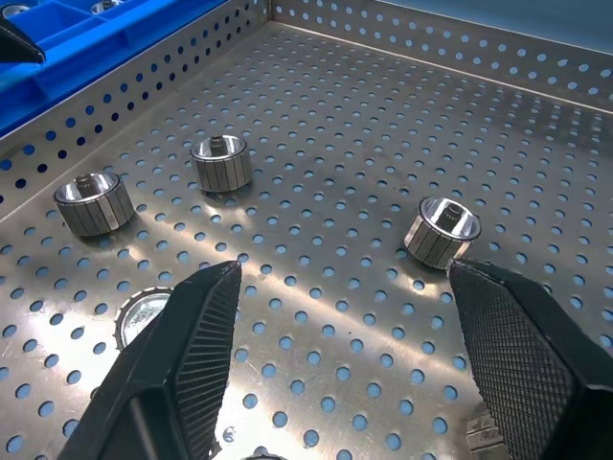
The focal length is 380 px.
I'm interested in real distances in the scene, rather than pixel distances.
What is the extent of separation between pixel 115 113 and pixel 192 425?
11.62 inches

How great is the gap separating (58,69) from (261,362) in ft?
0.787

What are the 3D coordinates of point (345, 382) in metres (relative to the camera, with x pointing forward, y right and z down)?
(0.188, 0.022, 0.077)

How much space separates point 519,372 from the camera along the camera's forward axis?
0.231ft

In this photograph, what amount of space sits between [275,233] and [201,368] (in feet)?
0.581

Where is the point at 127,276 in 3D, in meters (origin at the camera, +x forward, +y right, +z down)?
(0.224, -0.103, 0.028)

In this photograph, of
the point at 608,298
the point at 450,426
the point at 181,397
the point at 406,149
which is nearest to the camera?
the point at 181,397

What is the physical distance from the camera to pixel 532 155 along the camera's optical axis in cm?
29.8

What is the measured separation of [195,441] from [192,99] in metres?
0.321

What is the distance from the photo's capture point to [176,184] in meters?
0.272

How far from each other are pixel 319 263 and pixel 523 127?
22.6 centimetres

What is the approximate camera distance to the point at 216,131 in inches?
12.16

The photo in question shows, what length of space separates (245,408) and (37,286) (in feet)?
0.465

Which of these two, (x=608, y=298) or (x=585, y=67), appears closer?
(x=608, y=298)

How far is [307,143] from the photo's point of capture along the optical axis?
0.992 ft

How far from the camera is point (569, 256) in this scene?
0.237 m

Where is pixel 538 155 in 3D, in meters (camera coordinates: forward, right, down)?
(0.298, 0.188, -0.058)

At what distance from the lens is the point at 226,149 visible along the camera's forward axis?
0.847ft

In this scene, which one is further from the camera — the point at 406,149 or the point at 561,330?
the point at 406,149

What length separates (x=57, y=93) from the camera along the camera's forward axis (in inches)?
10.35

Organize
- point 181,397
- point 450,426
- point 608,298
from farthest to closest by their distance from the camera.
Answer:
point 608,298, point 450,426, point 181,397

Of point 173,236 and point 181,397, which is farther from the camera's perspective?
point 173,236

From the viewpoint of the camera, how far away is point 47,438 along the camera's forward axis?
0.549ft
